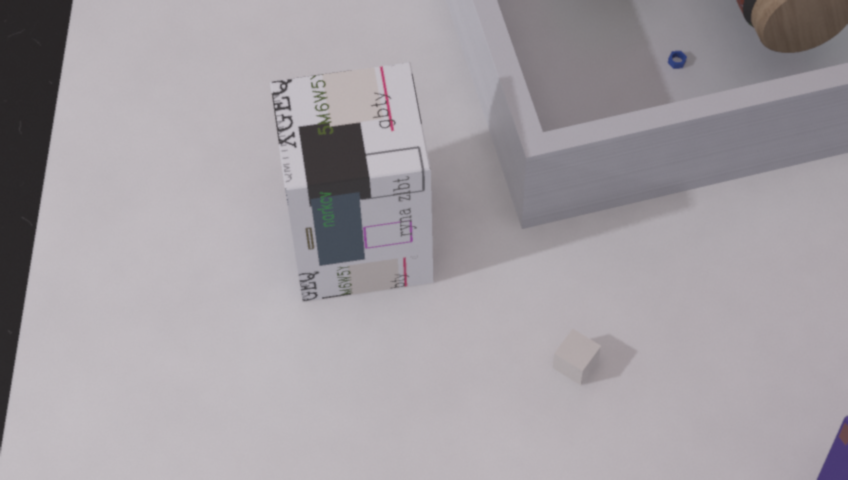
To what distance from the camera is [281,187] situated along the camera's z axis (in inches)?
41.02

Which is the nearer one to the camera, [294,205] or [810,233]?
[294,205]

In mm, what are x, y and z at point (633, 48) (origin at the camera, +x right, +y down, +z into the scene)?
(123, -113, 1082)

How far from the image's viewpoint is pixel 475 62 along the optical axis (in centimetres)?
105.1

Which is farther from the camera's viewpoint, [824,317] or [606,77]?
[606,77]

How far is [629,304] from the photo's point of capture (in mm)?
1002

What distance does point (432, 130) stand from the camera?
3.476 ft

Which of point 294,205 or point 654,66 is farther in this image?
point 654,66

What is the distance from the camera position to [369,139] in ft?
3.003

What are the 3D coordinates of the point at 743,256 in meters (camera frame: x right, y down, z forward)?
(0.176, 0.009, 1.016)

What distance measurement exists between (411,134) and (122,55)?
25.0cm

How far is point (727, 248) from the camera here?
1.018 metres

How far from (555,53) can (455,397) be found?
0.748ft

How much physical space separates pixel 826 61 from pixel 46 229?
45.9 cm

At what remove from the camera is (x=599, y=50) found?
3.549 ft

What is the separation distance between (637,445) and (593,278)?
10.1 centimetres

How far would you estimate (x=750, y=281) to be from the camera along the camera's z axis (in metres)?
1.008
